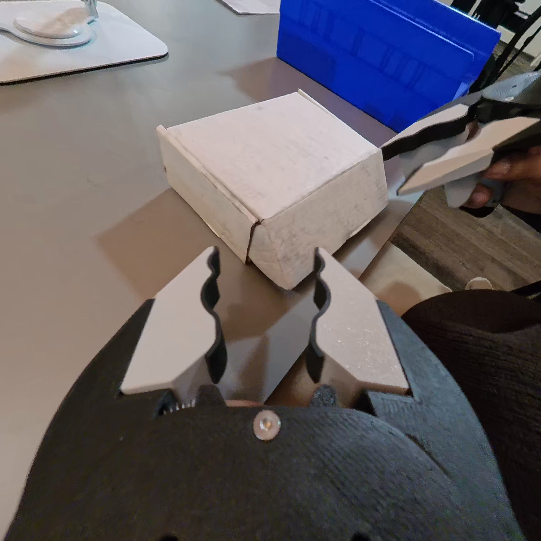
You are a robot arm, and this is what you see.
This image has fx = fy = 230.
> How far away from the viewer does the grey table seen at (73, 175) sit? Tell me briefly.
I'd estimate 19.1 centimeters.
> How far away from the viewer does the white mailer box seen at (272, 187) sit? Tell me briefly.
I'd estimate 15.4 centimeters.
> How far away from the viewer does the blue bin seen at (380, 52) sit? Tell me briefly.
I'd estimate 29.7 centimeters.
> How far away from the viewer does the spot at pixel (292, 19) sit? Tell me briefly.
I'd estimate 33.5 centimeters.
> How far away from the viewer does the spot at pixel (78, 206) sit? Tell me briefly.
I'd estimate 17.9 centimeters.
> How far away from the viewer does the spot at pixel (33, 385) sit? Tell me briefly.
I'd estimate 12.2 centimeters.
